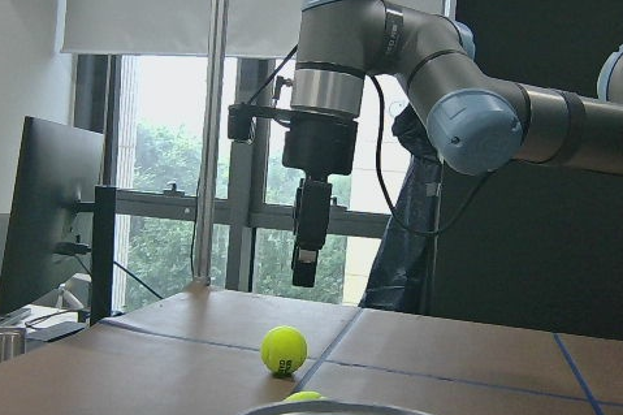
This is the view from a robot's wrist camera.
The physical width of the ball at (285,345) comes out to 6 centimeters.
